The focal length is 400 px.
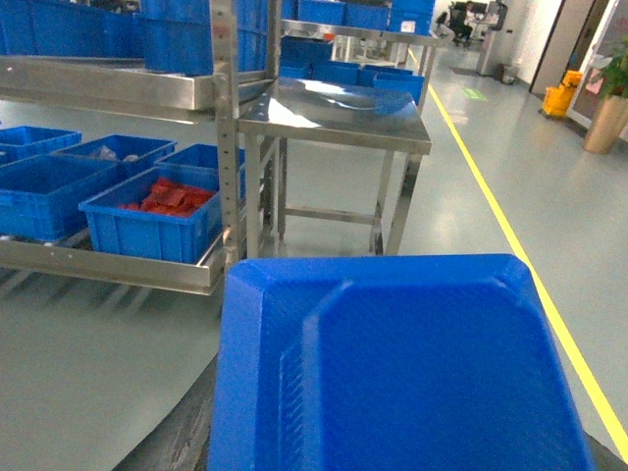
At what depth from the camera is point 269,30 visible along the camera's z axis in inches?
59.62

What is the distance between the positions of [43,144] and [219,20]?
1.304 metres

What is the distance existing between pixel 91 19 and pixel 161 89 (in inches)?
25.39

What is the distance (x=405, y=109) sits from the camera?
1372 millimetres

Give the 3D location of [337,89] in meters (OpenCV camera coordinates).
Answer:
(0.053, -0.607, 1.545)

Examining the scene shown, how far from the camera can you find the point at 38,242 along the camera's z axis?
1278 mm

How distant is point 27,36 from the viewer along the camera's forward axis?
1.043m

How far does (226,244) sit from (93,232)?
1.291 feet

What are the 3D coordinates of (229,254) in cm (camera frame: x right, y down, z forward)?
(-31.5, 3.2, 132.9)

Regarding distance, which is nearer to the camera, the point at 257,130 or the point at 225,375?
the point at 225,375

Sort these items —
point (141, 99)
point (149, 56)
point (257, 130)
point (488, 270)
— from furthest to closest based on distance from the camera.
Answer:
point (149, 56)
point (257, 130)
point (141, 99)
point (488, 270)

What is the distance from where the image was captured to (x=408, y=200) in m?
1.197

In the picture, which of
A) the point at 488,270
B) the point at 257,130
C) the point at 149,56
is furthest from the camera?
the point at 149,56

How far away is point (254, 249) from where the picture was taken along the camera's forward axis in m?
1.368

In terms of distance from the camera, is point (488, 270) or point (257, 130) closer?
point (488, 270)

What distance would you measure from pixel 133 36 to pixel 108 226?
82.6 centimetres

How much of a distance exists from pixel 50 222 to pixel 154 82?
0.652m

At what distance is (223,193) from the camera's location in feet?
3.936

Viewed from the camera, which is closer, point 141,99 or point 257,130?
point 141,99

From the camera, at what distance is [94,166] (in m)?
1.587

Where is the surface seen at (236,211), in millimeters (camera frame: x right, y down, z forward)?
(-270, -105, 1242)

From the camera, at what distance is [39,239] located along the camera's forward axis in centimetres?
126.9

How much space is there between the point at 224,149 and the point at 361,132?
0.386 m
